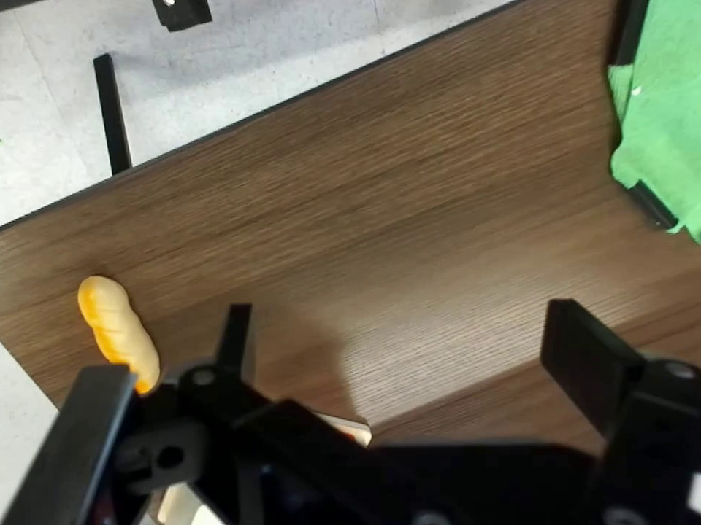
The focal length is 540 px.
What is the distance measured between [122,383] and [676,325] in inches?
18.91

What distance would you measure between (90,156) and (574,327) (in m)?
1.069

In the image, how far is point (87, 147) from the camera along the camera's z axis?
101.4 centimetres

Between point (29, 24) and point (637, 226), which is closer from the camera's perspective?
point (637, 226)

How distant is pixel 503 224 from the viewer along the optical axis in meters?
0.398

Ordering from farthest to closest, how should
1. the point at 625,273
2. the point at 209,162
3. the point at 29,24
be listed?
the point at 29,24 → the point at 625,273 → the point at 209,162

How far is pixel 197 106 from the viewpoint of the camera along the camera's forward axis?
3.370ft

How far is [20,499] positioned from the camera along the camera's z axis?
0.078m

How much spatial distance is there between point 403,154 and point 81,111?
2.773 feet

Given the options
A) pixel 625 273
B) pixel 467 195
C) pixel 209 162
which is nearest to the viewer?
pixel 209 162

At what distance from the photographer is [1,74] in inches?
35.95

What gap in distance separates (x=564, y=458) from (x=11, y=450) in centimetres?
156.9

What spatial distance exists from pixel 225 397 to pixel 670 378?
0.306 feet

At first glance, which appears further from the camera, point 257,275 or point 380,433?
point 380,433

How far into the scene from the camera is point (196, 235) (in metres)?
0.364

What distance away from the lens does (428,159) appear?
1.203ft

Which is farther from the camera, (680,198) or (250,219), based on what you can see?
(680,198)

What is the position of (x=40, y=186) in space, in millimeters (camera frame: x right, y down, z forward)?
(-618, -153, 1029)

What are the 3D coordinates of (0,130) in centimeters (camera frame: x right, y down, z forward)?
(-65.4, -24.8, 95.9)

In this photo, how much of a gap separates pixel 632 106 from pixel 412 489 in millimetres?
367

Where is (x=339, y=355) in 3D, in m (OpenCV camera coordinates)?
(-0.009, 0.075, 0.429)

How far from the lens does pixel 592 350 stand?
140mm

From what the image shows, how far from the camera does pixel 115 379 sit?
10.8 cm
